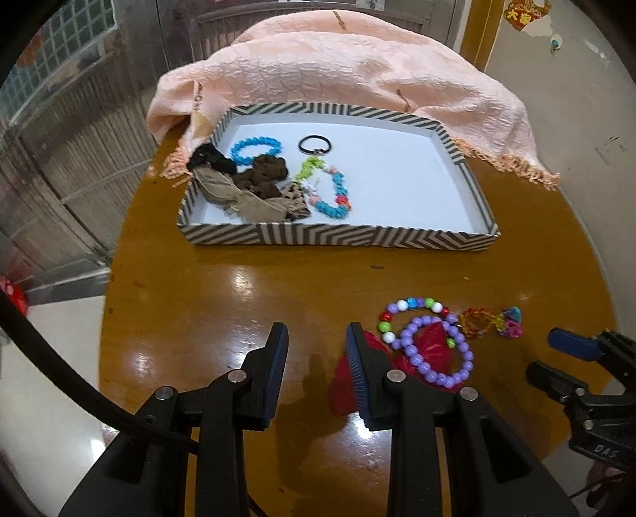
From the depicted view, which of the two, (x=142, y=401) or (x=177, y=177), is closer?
(x=142, y=401)

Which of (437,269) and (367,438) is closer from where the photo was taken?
(367,438)

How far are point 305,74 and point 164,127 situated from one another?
0.278 m

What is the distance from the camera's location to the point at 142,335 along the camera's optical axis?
0.182 m

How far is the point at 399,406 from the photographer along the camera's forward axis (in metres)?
0.065

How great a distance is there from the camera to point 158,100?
24.6 centimetres

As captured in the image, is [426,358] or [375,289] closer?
[426,358]

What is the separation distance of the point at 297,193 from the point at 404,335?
177 millimetres

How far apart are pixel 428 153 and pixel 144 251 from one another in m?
0.403

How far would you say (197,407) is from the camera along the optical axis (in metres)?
0.065

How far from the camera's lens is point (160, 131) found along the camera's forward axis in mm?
341

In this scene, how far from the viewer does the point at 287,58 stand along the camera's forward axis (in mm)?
255

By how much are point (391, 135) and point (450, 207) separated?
151 mm

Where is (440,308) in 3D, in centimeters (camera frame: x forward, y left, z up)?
(20.0, -11.1, -3.7)

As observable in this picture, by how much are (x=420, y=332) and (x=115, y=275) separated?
32.4 cm

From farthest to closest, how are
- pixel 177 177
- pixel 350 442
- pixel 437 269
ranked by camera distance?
pixel 177 177 → pixel 437 269 → pixel 350 442

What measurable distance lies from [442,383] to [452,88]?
43.8 centimetres

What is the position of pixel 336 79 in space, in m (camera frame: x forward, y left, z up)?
(0.287, -0.027, 0.282)

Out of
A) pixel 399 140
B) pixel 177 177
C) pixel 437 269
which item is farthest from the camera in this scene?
pixel 399 140

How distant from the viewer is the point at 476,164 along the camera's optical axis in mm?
331

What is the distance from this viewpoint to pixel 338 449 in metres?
0.150

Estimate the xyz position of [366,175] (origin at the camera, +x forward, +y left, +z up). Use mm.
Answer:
(279, -59, 111)

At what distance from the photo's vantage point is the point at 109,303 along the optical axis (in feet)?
0.632
